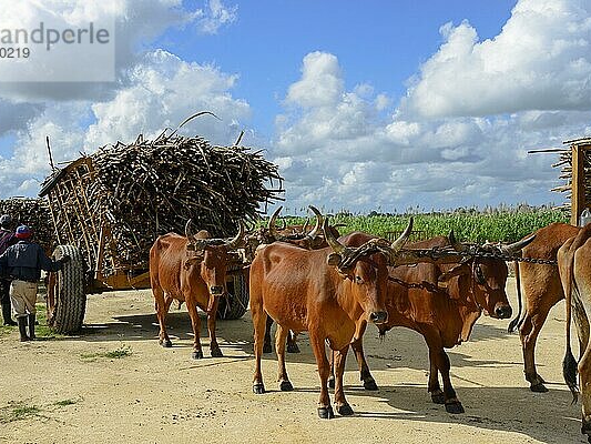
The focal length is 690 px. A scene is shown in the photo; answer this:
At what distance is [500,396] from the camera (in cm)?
783

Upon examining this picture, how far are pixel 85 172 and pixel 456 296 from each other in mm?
7433

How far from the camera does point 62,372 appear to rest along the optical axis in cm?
894

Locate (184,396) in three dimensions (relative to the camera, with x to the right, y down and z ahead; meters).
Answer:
(-1.26, 1.98, 7.77)

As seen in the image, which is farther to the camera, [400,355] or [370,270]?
[400,355]

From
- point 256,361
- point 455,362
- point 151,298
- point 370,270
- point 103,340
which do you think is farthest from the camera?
point 151,298

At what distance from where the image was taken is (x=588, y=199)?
11.7 m

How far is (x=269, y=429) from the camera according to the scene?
6.65 meters

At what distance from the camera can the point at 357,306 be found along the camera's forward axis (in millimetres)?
6828

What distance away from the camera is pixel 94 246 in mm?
12330

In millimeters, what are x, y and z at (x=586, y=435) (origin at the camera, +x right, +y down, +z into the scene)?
(2672, 1964, 6392)

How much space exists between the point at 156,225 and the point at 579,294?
24.5 feet

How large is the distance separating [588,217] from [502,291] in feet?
13.9

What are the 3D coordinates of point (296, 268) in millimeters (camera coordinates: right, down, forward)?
(12, 516, 7717)

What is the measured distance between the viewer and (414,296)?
7.59m

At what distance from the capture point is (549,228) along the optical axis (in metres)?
8.47

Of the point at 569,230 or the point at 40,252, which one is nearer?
the point at 569,230

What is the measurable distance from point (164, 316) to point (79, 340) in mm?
1481

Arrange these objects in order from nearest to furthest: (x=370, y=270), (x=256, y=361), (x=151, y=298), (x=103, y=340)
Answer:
(x=370, y=270)
(x=256, y=361)
(x=103, y=340)
(x=151, y=298)

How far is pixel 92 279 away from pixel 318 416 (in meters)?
6.47

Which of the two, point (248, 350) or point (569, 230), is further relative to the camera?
point (248, 350)

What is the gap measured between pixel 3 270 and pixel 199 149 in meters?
3.85

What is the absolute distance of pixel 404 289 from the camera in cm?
776
